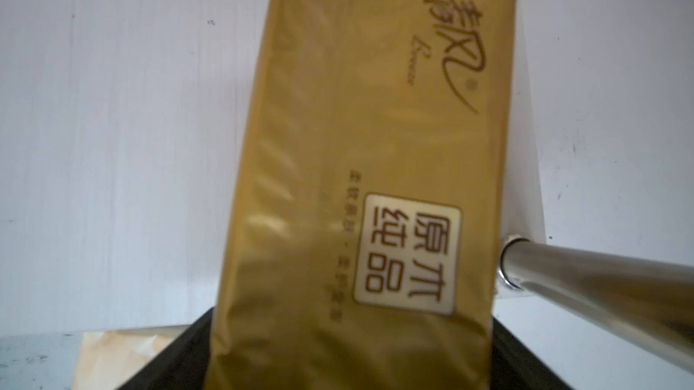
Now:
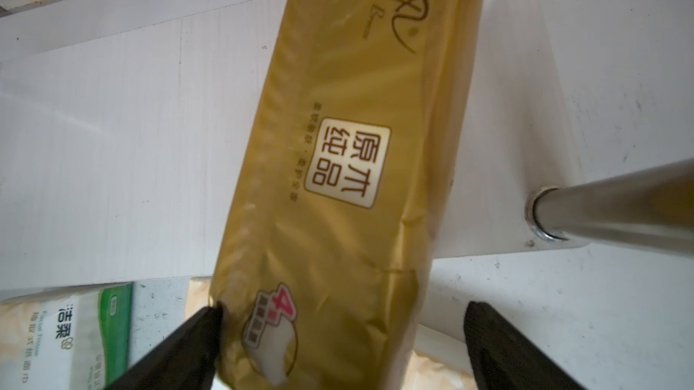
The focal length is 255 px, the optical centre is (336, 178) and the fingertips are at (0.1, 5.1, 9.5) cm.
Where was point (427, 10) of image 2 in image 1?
[484, 59]
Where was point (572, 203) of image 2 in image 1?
[547, 266]
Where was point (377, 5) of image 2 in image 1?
[420, 38]
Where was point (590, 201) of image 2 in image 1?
[569, 273]
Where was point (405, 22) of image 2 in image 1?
[459, 70]
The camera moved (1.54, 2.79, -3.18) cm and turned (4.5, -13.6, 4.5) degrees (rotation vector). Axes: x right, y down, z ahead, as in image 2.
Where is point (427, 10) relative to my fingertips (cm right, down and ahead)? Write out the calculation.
Match in image 1: (484, 59)
Lens distortion: small
Without the rotation = (484, 59) rotated by (-4.5, 13.6, -4.5) degrees = (560, 48)
Disparity in x = 560 - 427 = 133 px
Pixels from centre = 560 - 336 = 224 px
Depth = (focal length * move right - pixels from centre * move ahead) / disparity = (255 * 1.54 - 224 * (-3.18)) / 133 = (392.7 - (-712.32)) / 133 = 1105.02 / 133 = 8.3 cm
Right of the camera ≈ 3.0 cm
Down from the camera ≈ -5.1 cm
Offset = (right, down, depth) - fingertips = (3.0, -5.1, 8.3) - (0.1, 5.1, 9.5) = (2.9, -10.2, -1.2) cm
Is that point where the fingertips would close? no
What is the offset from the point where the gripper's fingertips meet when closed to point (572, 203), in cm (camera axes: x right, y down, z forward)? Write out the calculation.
Match in image 1: (547, 266)
Lens distortion: small
Without the rotation = (547, 266) rotated by (-4.5, 13.6, -4.5) degrees = (699, 294)
Disparity in x = 699 - 572 = 127 px
Pixels from centre = 699 - 336 = 363 px
Depth = (focal length * move right - pixels from centre * move ahead) / disparity = (255 * 1.54 - 363 * (-3.18)) / 127 = (392.7 - (-1154.34)) / 127 = 1547.04 / 127 = 12.2 cm
Right of the camera = (x - centre x) * depth / focal length = (572 - 336) * 12.2 / 255 = 11.3 cm
Down from the camera = (y - centre y) * depth / focal length = (203 - 178) * 12.2 / 255 = 1.2 cm
Offset = (right, down, depth) - fingertips = (11.3, 1.2, 12.2) - (0.1, 5.1, 9.5) = (11.2, -3.9, 2.7) cm
Is that point where the fingertips would close? no
